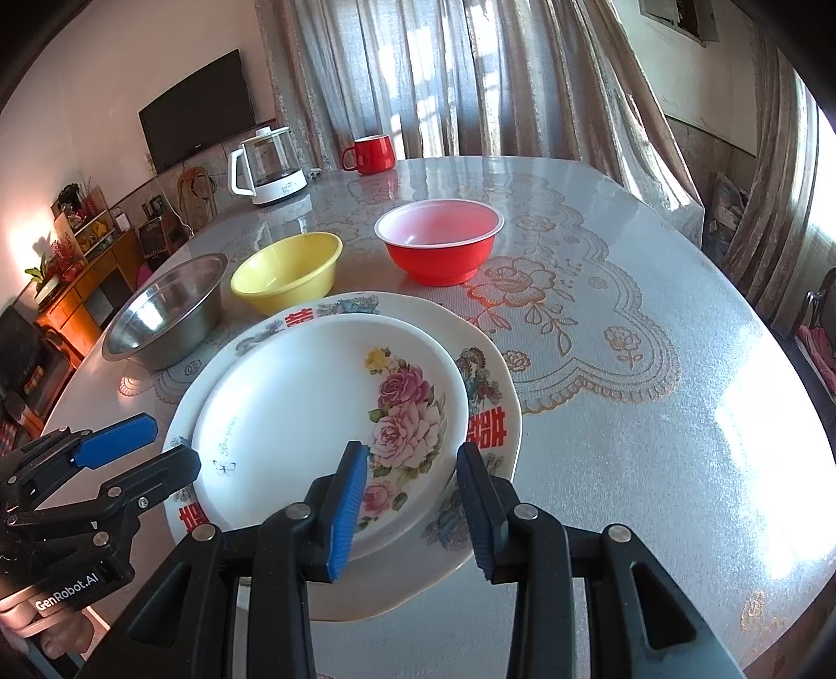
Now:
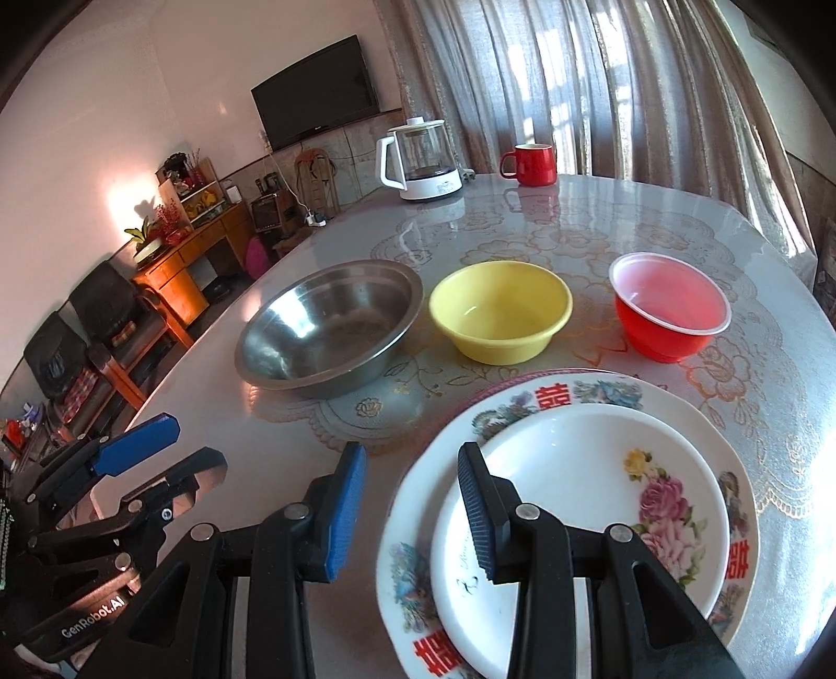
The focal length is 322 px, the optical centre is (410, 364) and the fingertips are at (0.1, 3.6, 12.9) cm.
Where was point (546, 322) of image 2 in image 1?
[315, 266]
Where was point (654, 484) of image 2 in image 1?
[395, 374]
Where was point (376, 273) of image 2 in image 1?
[201, 266]
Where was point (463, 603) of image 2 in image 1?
[217, 480]
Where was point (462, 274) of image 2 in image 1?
[265, 251]
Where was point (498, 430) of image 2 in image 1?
[250, 350]
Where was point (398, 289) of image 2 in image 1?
[215, 273]
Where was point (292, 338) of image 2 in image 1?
[146, 330]
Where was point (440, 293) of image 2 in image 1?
[243, 268]
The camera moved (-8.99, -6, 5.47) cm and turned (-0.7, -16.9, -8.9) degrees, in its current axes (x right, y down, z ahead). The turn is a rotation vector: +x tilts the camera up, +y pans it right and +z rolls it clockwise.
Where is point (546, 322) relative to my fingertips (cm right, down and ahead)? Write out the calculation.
Same point in image 1: (315, 266)
Lens distortion: too large to triangulate
Depth by eye ~ 25.1 cm
Right of the camera ~ 11.4 cm
Down from the camera ~ -3.5 cm
Offset = (right, down, depth) - fingertips = (11.4, -3.5, 25.1) - (0.1, 3.6, 12.9) = (11.3, -7.1, 12.2) cm
Between the fingers? no
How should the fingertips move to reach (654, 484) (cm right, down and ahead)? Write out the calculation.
Same point in image 1: (395, 374)
Lens distortion: too large to triangulate
Depth by eye ~ 13.1 cm
Right of the camera ~ 13.5 cm
Down from the camera ~ 6.7 cm
Offset = (right, down, depth) - fingertips = (13.5, 6.7, 13.1) - (0.1, 3.6, 12.9) = (13.4, 3.1, 0.2) cm
Between the fingers? no
